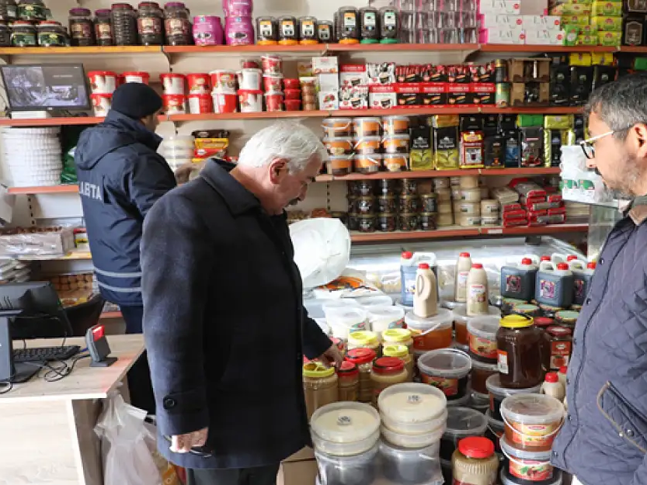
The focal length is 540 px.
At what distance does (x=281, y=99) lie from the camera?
3823 mm

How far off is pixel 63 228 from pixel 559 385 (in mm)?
3468

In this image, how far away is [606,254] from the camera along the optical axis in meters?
1.19

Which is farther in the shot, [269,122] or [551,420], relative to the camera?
[269,122]

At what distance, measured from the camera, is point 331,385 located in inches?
73.4

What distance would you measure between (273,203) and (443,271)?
139 cm

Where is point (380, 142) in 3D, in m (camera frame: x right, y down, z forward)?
(0.42, -0.72, 3.91)

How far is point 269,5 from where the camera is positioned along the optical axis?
411 cm

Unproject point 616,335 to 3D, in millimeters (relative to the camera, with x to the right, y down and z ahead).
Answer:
(598, 190, 1076)

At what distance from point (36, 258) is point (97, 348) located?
2.32 metres

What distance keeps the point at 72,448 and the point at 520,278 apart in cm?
190

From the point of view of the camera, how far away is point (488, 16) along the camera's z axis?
12.5ft

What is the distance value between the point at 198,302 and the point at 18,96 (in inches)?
117

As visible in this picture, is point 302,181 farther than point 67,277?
No

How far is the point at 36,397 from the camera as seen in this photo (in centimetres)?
169

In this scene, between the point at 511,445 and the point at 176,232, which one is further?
the point at 511,445

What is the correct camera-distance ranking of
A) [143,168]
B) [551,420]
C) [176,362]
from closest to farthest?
[176,362] → [551,420] → [143,168]

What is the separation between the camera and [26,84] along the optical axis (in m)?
3.59

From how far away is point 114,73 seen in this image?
3.72 meters

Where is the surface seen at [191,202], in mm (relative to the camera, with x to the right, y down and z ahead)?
(-330, -101, 1387)

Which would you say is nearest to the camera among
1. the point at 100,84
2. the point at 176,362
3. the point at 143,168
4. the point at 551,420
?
the point at 176,362

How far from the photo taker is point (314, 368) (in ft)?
6.17

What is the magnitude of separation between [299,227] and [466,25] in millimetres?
2040
